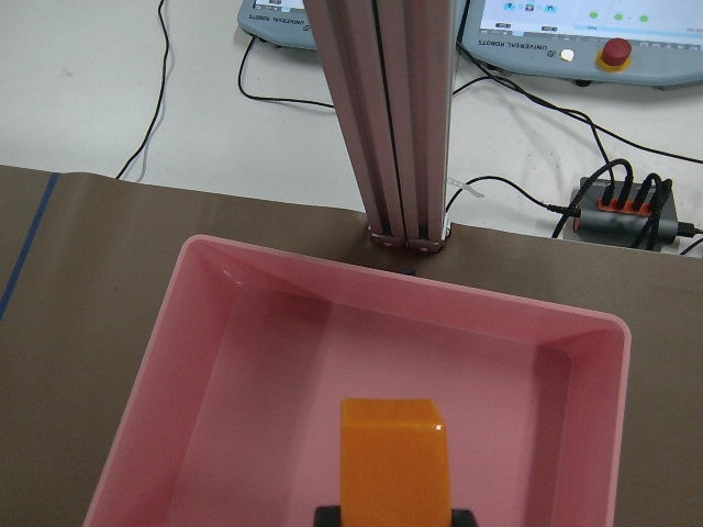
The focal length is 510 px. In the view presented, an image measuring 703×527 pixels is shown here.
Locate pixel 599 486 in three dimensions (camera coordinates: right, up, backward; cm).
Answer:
(15.2, -13.9, -31.2)

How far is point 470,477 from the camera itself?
1.313ft

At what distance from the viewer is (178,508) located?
0.424 metres

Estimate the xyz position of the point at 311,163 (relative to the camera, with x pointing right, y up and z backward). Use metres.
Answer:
(-0.052, 0.125, -0.640)

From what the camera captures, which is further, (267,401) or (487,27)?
(487,27)

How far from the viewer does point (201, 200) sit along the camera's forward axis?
1.705 ft

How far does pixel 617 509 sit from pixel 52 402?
492mm

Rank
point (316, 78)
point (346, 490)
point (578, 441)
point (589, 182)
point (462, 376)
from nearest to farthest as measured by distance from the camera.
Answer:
point (346, 490)
point (578, 441)
point (462, 376)
point (589, 182)
point (316, 78)

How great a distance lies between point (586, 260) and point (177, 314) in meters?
0.344

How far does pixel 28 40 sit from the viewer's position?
78.8cm

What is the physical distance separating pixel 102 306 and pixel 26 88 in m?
0.465

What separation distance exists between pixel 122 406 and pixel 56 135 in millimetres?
453

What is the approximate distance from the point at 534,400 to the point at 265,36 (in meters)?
0.561

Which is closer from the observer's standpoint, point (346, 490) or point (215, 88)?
point (346, 490)

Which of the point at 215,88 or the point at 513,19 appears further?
the point at 215,88

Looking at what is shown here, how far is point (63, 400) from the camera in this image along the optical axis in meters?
0.472

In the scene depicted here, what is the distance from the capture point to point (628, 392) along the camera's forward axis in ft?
1.325

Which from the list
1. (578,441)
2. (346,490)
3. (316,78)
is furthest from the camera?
(316,78)

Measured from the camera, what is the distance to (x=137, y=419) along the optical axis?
36.7cm

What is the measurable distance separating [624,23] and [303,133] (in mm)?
406

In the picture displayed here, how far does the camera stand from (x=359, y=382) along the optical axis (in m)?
0.436

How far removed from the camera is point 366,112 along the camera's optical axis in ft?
0.918

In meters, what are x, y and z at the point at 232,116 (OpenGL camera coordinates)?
(-0.162, 0.195, -0.681)
